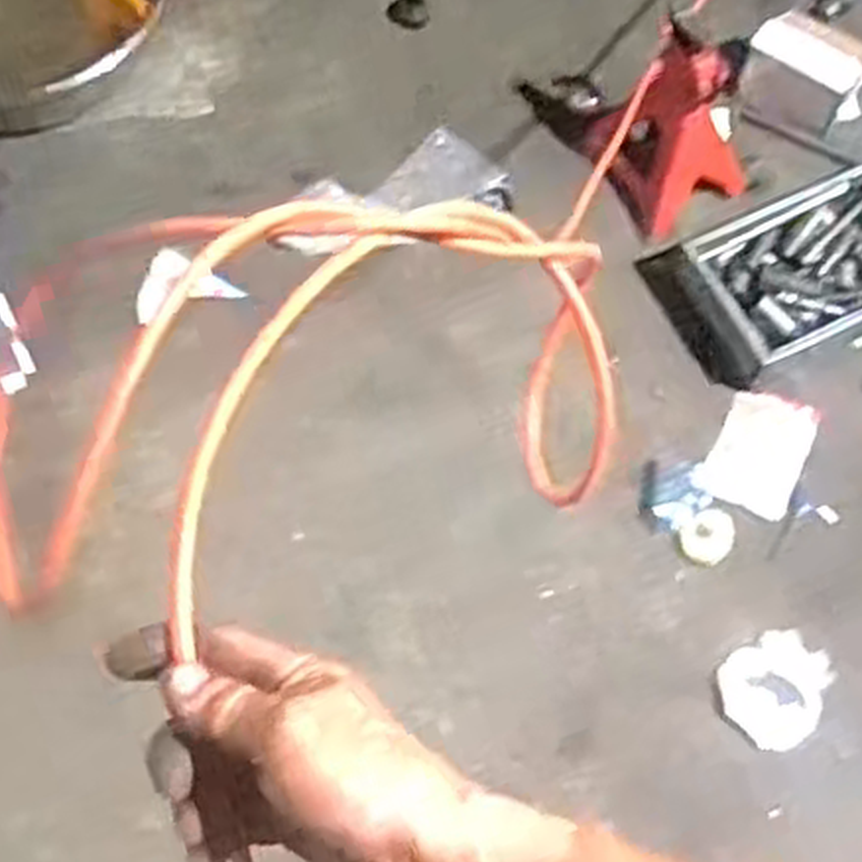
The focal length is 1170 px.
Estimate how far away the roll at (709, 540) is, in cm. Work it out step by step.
Edge pixels: (708, 506), (708, 567)
Physical size ~ 7.5 cm
Size in pixels = 567 - 506 = 61 px
Depth = focal length * physical size / size in pixels = 1170 * 7.5 / 61 = 143.9 cm
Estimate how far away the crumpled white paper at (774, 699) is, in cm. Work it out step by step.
Edge pixels: (775, 629), (775, 753)
Physical size ~ 14.7 cm
Size in pixels = 753 - 629 = 124 px
Depth = focal length * physical size / size in pixels = 1170 * 14.7 / 124 = 138.7 cm
